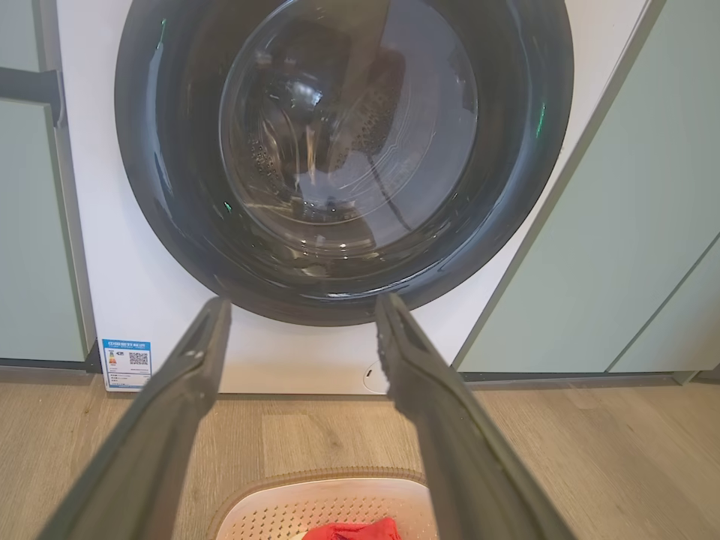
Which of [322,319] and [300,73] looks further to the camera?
[322,319]

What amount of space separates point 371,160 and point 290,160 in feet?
0.33

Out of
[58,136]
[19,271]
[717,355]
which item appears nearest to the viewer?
[58,136]

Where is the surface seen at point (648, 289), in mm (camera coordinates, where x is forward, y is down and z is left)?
(767, 37, -555)

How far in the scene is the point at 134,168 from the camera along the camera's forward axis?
34.3 cm

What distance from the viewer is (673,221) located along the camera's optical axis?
2.201 ft

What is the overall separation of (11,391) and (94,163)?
17.76 inches

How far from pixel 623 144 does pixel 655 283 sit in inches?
14.24

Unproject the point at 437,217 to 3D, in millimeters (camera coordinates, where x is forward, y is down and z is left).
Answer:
(489, -68, -99)

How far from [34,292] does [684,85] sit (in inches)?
35.58

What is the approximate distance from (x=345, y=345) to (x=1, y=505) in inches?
20.07

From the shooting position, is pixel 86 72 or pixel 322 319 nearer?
pixel 86 72

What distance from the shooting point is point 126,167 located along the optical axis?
341 mm

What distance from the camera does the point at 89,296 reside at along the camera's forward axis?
0.45m

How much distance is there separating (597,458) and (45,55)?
1.07 meters

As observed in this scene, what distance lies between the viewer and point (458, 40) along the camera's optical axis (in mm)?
386

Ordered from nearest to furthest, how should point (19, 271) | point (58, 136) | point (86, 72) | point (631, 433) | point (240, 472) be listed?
point (86, 72) < point (58, 136) < point (19, 271) < point (240, 472) < point (631, 433)

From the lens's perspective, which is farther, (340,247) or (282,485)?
(340,247)

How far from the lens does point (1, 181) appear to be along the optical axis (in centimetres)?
34.2

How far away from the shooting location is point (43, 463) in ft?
1.50

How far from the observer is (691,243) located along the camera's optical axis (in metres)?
0.72

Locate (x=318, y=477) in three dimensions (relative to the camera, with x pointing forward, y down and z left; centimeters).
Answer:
(42.3, 23.9, 4.8)

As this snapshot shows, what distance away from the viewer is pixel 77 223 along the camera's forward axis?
392 millimetres
